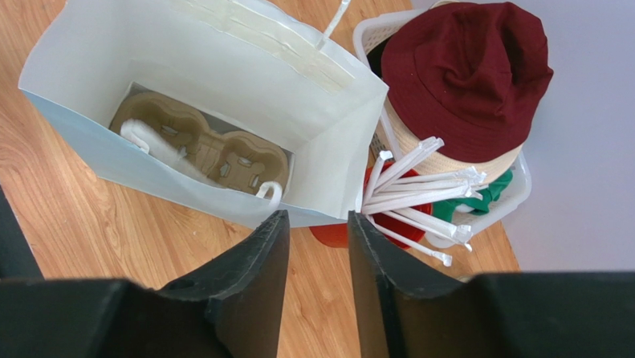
measured depth of the surface at (623, 156) ... 48.6 centimeters
the surface at (35, 236)–the surface at (244, 44) distance ... 31.7 centimeters
viewer distance to the surface at (244, 44) ... 29.7 centimeters
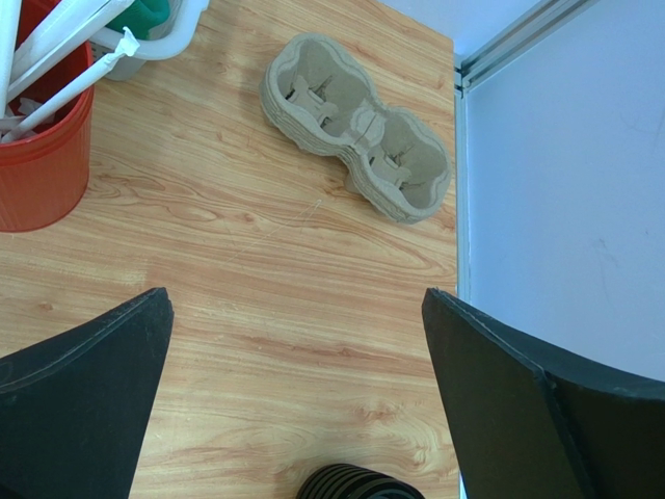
measured depth of the surface at (351, 470) ... 36.6 centimeters
the surface at (224, 180)–the surface at (570, 132) distance ... 39.3 centimeters
viewer distance to the surface at (645, 387) ... 7.2 centimeters
